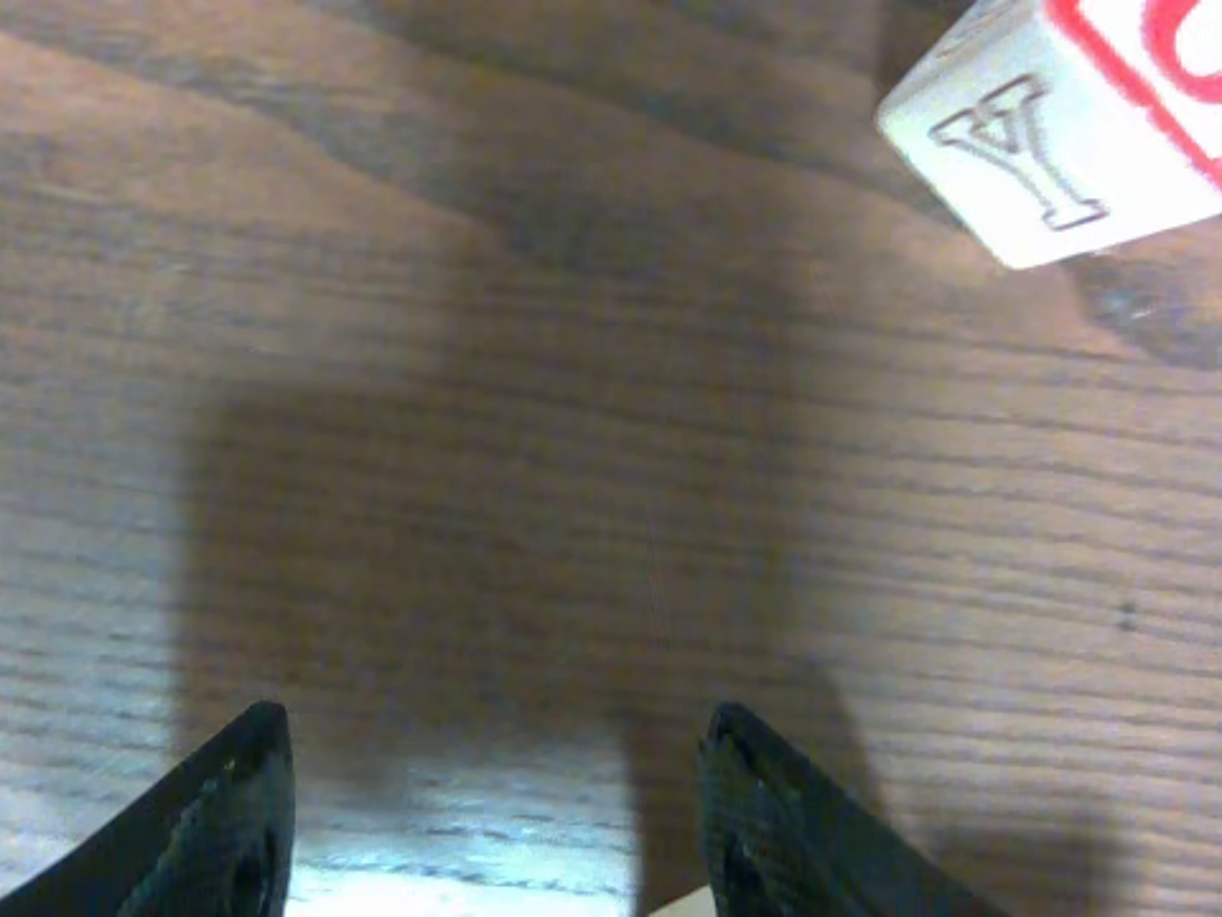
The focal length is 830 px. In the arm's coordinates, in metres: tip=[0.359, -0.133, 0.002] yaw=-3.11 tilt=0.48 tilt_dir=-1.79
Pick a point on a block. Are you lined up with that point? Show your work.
Block: at (1090, 115)
Going straight down, the gripper lands at: (471, 722)
Error right in the picture ≈ 0.061 m
Error up in the picture ≈ 0.070 m
Picture right, in the arm's axes = (cos(yaw), sin(yaw)) = (cos(-3.11), sin(-3.11)) = (-1.000, -0.032)
Picture up, in the arm's axes = (-sin(yaw), cos(yaw)) = (0.032, -1.000)
Move = error right × picture right + error up × picture up = 0.061 × (-1.000, -0.032) + 0.070 × (0.032, -1.000) = (-0.059, -0.072) m
Target = tip + move = (0.359, -0.133) + (-0.059, -0.072) = (0.300, -0.205) m
Length of the move = √((-0.059)² + (-0.072)²) = 0.093 m
Lined up (within 0.02 m)? 0.093 ≥ 0.02, so no
